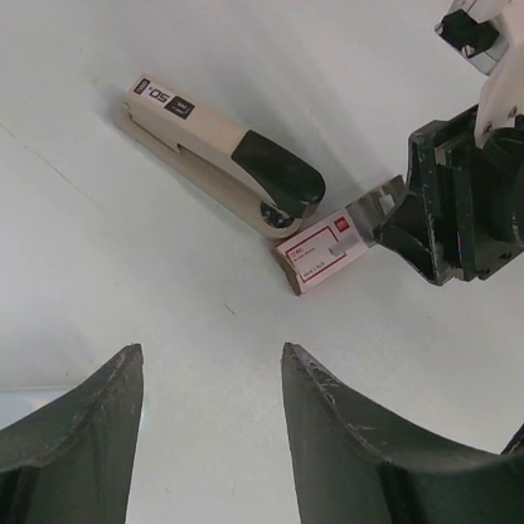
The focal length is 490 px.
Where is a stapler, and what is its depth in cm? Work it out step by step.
Position in the image: (246, 171)
Endpoints: (132, 87), (308, 216)
Apparent size = √((308 - 132)² + (216 - 87)²) = 218 px
True size ≈ 14.6 cm
Distance = focal length · true size / apparent size = 490 · 14.6 / 218 = 32.8 cm
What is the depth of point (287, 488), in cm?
34.5
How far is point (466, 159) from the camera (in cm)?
25.6
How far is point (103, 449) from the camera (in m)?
0.096
